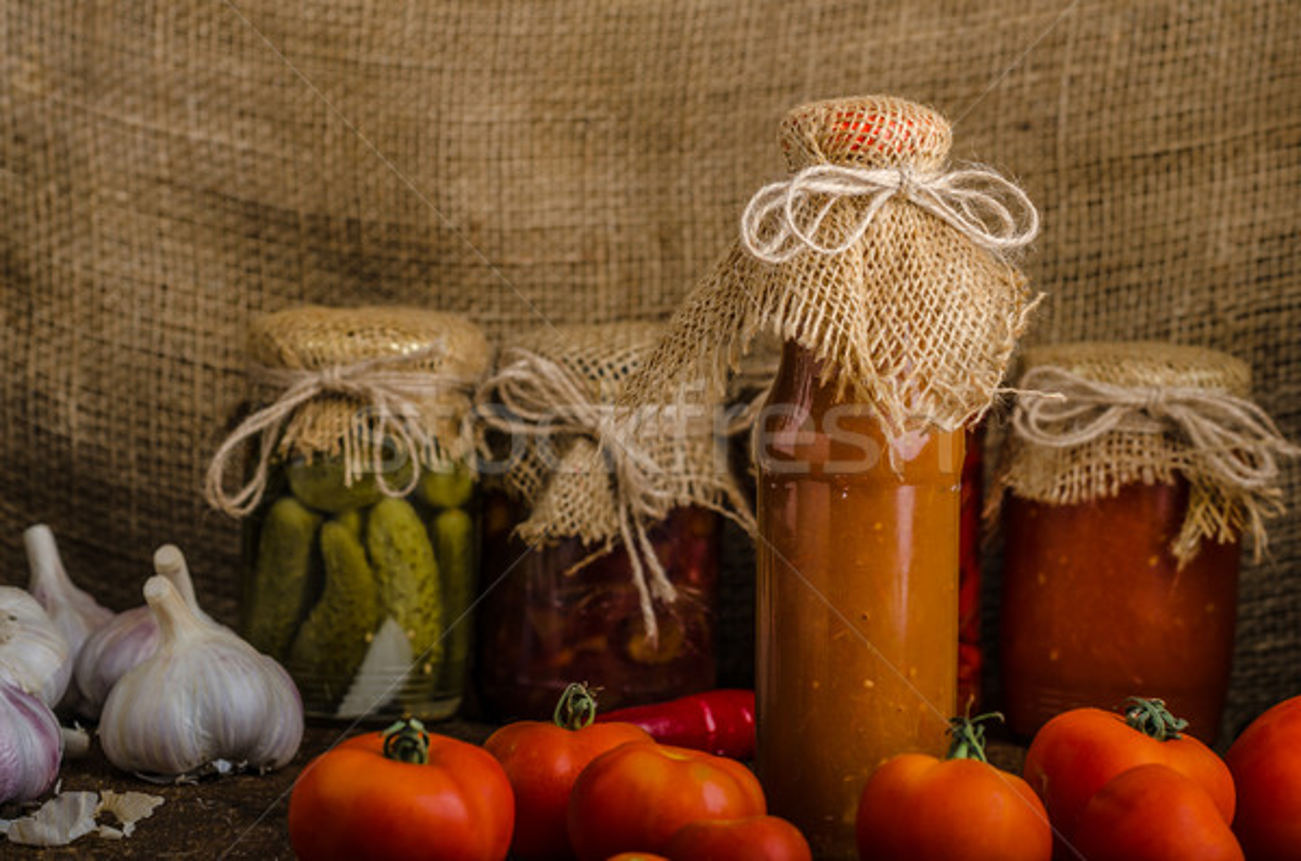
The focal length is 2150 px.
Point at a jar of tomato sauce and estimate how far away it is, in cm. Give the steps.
Pixel: (851, 599)
Opposite edges: (825, 369), (846, 855)
Apparent span = √((846 - 825)² + (855 - 369)²) = 486 px
True span ≈ 15.4 cm
Depth = focal length · true span / apparent span = 2150 · 15.4 / 486 = 68.1 cm
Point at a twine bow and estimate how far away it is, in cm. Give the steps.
Pixel: (933, 194)
Opposite edges: (742, 215), (1031, 202)
Apparent span = √((1031 - 742)² + (215 - 202)²) = 289 px
True span ≈ 9.1 cm
Depth = focal length · true span / apparent span = 2150 · 9.1 / 289 = 67.7 cm
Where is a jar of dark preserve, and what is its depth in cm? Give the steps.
Pixel: (584, 545)
Opposite edges: (562, 328), (606, 705)
Apparent span = √((606 - 562)² + (705 - 328)²) = 380 px
True span ≈ 14.8 cm
Depth = focal length · true span / apparent span = 2150 · 14.8 / 380 = 83.7 cm
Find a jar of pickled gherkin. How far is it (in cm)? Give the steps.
Pixel: (358, 506)
Opposite edges: (354, 311), (367, 714)
Apparent span = √((367 - 354)² + (714 - 311)²) = 403 px
True span ≈ 15.7 cm
Depth = focal length · true span / apparent span = 2150 · 15.7 / 403 = 83.8 cm
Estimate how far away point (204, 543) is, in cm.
97.4
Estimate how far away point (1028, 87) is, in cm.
92.2
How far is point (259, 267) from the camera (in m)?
0.971
